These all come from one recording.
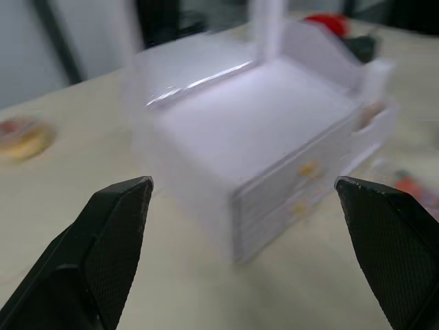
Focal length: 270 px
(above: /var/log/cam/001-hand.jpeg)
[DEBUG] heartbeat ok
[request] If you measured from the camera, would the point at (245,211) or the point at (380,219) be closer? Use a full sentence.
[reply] Measured from the camera, the closer of the point at (245,211) and the point at (380,219) is the point at (380,219).
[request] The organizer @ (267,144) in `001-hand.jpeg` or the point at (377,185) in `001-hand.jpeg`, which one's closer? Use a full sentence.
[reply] From the camera's viewpoint, the closer of the point at (377,185) in `001-hand.jpeg` and the organizer @ (267,144) in `001-hand.jpeg` is the point at (377,185) in `001-hand.jpeg`.
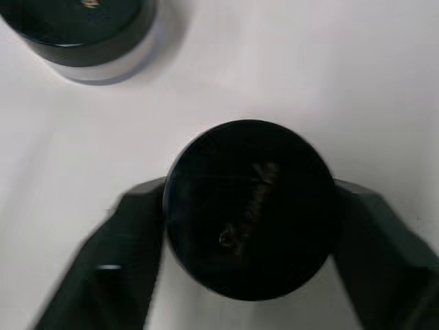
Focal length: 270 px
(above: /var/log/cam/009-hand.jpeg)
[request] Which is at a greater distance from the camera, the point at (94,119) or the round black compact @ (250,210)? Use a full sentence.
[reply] Depth comparison of the point at (94,119) and the round black compact @ (250,210): the farther is the point at (94,119).
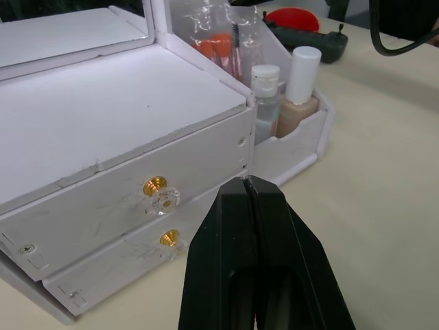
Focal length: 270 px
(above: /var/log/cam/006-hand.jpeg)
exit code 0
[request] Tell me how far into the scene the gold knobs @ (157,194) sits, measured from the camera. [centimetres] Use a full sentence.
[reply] The distance between the lens and the gold knobs @ (157,194) is 15.7 centimeters.
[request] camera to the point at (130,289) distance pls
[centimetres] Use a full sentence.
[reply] The camera is separated from the point at (130,289) by 20.2 centimeters.
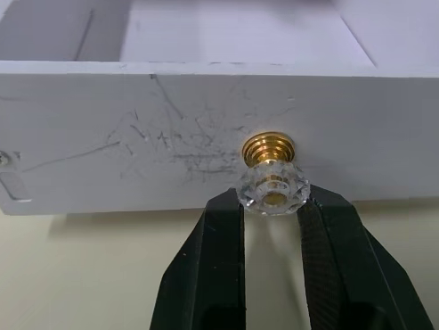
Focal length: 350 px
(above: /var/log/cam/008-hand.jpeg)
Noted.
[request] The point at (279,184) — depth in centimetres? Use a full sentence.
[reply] From the lens, the point at (279,184) is about 7.9 centimeters away.
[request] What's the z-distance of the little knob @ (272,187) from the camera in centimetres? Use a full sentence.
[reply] Judging by eye, the little knob @ (272,187) is 7.9 centimeters from the camera.
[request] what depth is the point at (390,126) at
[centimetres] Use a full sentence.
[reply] In camera coordinates, the point at (390,126) has a depth of 8.8 centimeters.
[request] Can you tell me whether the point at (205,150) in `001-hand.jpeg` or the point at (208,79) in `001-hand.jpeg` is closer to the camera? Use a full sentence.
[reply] Of the point at (205,150) in `001-hand.jpeg` and the point at (208,79) in `001-hand.jpeg`, the shallower in depth is the point at (205,150) in `001-hand.jpeg`.
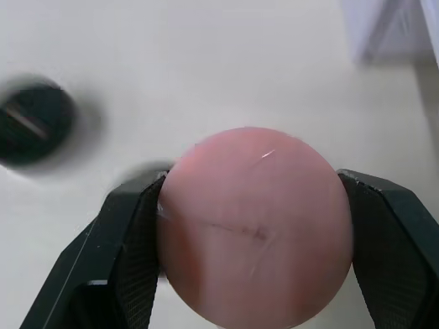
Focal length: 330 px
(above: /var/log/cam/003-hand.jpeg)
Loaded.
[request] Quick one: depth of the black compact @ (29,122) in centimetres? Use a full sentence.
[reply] Looking through the camera, the black compact @ (29,122) is about 18.8 centimeters away.
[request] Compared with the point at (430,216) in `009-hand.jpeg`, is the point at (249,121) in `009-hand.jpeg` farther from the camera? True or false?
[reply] false
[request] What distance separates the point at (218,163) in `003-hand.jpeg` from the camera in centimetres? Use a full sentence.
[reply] The estimated depth of the point at (218,163) in `003-hand.jpeg` from the camera is 8.0 centimeters.
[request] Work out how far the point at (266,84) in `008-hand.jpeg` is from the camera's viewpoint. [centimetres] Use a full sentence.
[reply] From where the picture was taken, the point at (266,84) in `008-hand.jpeg` is about 7.8 centimeters away.
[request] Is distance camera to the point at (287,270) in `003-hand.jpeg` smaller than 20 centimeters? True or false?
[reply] true
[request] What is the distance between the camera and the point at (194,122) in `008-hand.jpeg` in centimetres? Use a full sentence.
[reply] In camera coordinates, the point at (194,122) in `008-hand.jpeg` has a depth of 8.5 centimeters.
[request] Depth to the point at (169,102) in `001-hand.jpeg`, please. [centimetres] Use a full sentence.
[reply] The point at (169,102) in `001-hand.jpeg` lies at roughly 26.5 centimeters from the camera.
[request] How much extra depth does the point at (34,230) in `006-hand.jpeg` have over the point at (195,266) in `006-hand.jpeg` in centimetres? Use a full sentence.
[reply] The point at (34,230) in `006-hand.jpeg` is farther from the camera than the point at (195,266) in `006-hand.jpeg` by 6.5 centimeters.
